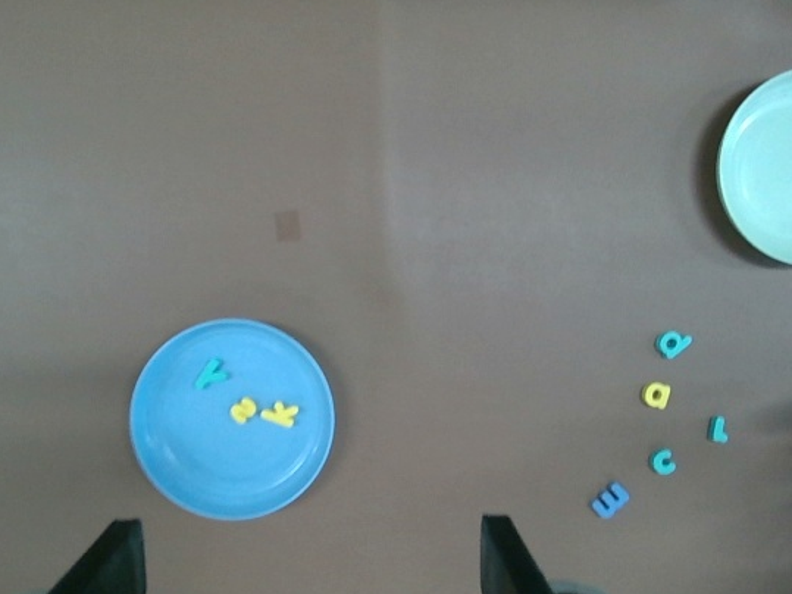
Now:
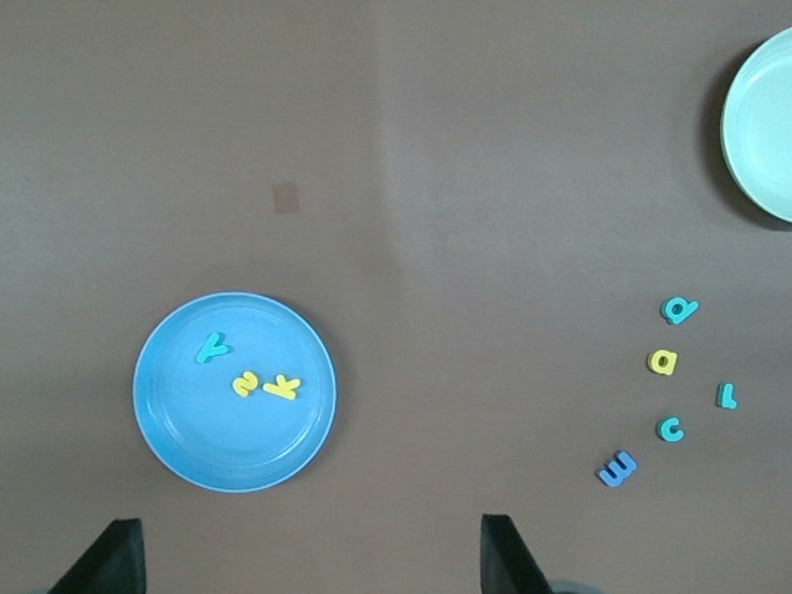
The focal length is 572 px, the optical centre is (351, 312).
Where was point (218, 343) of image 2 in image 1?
[216, 369]
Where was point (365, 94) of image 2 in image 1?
[369, 125]
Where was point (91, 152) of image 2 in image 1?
[93, 175]
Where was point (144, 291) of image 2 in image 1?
[143, 316]
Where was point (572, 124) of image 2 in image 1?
[572, 159]
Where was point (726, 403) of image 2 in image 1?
[717, 437]
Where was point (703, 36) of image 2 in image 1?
[701, 76]
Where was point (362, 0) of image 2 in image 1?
[368, 32]
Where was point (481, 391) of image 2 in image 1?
[477, 421]
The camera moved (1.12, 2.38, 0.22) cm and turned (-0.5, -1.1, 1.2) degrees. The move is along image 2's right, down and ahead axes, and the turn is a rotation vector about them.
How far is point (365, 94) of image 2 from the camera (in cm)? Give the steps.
Same point in image 1: (369, 125)
Lens distortion: small
Without the rotation = (369, 125) rotated by (0.5, 1.1, -1.2) degrees = (376, 119)
Shift in y = 119 - 94 = 25 px
Pixels from centre = 119 - 312 = -193 px
Depth = (focal length · move down - pixels from centre · move ahead) / shift = (572 · 2.38 - (-193) · 0.22) / 25 = (1361.36 - (-42.46)) / 25 = 1403.82 / 25 = 56.2 cm
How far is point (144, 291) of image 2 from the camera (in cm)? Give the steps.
Same point in image 1: (143, 316)
Lens distortion: small
Without the rotation = (143, 316) rotated by (0.5, 1.1, -1.2) degrees = (155, 315)
Shift in y = 315 - 291 = 24 px
Pixels from centre = 315 - 312 = 3 px
Depth = (focal length · move down - pixels from centre · move ahead) / shift = (572 · 2.38 - 3 · 0.22) / 24 = (1361.36 - 0.66) / 24 = 1360.7 / 24 = 56.7 cm
